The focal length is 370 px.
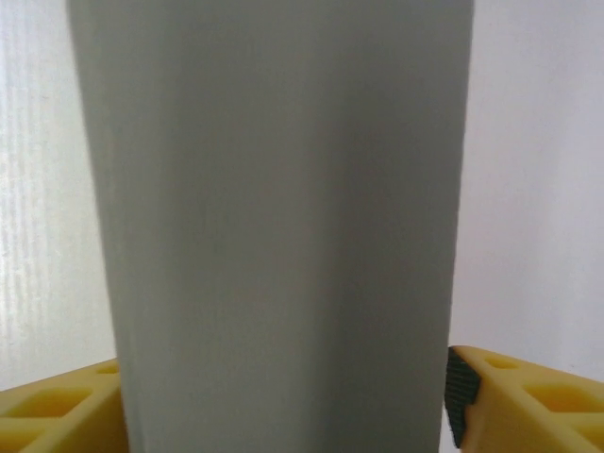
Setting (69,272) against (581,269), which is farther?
(581,269)

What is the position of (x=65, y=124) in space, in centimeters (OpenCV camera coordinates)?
(-7.9, -3.4, 12.1)

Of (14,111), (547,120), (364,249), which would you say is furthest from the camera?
(547,120)

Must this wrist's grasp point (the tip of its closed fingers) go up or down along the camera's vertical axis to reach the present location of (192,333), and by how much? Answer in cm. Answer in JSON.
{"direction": "up", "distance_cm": 1.9}

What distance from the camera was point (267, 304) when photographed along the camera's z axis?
58 millimetres

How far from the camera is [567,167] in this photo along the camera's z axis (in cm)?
17.5

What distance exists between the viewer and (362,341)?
2.48 inches

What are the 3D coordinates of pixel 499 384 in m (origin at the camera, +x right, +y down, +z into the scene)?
(0.037, 0.030, 0.069)

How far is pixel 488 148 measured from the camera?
162mm

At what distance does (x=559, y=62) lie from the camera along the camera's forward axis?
16.2 centimetres

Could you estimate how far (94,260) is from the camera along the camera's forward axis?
0.132 metres

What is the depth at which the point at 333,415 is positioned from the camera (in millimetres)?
64

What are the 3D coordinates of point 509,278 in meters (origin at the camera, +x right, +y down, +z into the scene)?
(0.101, 0.026, 0.180)

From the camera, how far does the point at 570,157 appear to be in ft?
0.571

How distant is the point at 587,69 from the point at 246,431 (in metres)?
0.204

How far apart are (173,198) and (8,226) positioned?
0.105 meters

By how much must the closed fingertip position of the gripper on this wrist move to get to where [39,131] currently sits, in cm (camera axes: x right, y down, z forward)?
(-8.8, -6.7, 2.6)

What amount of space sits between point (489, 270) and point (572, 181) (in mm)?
60

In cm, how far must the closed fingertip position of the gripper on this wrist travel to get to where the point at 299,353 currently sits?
3.7

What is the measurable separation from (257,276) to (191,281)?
0.010 m

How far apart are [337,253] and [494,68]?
141 mm

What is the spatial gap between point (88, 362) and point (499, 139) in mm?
193

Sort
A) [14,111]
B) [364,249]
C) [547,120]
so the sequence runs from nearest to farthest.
[364,249] → [14,111] → [547,120]

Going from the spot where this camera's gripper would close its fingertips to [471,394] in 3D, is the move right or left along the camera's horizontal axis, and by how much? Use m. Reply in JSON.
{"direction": "right", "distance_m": 0.035}

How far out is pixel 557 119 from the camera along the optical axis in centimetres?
16.8

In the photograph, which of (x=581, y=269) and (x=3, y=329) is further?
(x=581, y=269)

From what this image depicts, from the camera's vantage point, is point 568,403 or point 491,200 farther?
point 491,200
